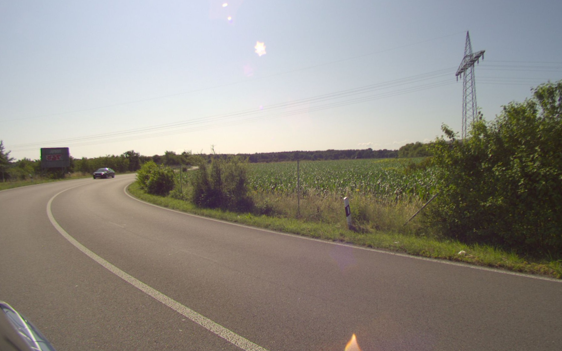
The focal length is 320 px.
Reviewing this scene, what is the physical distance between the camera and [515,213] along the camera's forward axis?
6.28 m

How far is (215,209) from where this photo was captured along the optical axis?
13983mm

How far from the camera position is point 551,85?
580cm

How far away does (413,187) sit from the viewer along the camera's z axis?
12416mm

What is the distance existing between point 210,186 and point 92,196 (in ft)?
38.8

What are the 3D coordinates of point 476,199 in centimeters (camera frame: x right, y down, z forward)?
(419, 50, 688)

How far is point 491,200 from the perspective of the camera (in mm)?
6545

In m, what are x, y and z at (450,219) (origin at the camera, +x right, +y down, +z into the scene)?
(3.98, 1.00, 7.59)

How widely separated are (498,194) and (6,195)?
90.5 feet

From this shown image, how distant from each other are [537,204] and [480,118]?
6.30 feet

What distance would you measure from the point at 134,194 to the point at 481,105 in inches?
822

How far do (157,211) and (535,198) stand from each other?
1255 cm

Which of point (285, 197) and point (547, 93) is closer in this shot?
point (547, 93)

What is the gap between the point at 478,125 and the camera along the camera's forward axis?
23.4 ft

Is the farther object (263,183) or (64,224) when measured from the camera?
(263,183)

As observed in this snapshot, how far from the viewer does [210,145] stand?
1456 centimetres

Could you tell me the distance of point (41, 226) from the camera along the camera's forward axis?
929cm

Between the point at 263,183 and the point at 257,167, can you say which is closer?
the point at 257,167

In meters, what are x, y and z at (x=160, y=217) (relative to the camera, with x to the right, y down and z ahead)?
(-4.40, 1.48, 11.79)

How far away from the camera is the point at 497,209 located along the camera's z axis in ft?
21.7

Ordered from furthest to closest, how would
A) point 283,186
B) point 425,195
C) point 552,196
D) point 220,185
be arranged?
point 283,186, point 220,185, point 425,195, point 552,196

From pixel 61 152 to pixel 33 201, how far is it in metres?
32.5

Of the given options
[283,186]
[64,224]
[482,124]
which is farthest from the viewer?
[283,186]
